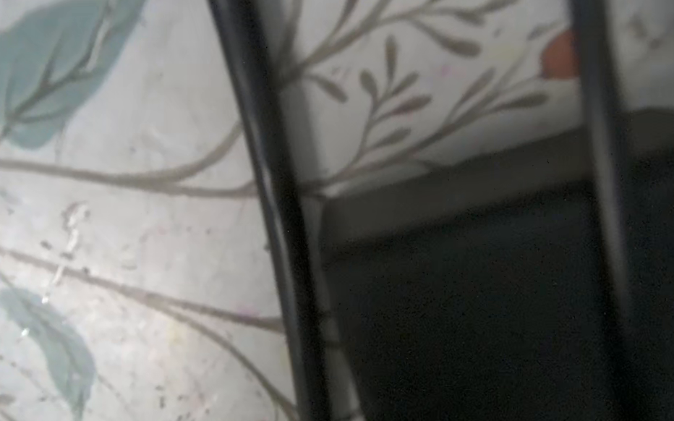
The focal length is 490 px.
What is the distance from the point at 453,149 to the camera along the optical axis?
0.075m

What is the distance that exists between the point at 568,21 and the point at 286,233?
49 mm

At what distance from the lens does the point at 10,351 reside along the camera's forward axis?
0.272ft

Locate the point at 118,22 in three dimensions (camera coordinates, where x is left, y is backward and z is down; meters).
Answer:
(0.031, -0.070, -0.024)

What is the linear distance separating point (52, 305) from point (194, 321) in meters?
0.024

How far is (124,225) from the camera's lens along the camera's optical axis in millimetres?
77

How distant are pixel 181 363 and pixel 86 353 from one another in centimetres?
1.7

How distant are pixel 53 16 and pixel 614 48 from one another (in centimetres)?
7.6

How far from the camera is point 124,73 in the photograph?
7.2cm

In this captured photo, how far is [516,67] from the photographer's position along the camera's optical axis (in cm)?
7.2

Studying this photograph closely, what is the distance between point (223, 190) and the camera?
0.249 feet

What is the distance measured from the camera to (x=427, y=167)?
75 millimetres

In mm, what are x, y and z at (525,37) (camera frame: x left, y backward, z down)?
(-26, -71, -22)

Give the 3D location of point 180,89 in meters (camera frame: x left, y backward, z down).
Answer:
(0.023, -0.072, -0.016)

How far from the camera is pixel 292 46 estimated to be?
0.232 ft

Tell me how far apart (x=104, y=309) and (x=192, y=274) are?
17mm

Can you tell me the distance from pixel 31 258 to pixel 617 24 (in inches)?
3.72

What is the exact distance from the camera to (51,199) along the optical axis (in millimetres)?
76
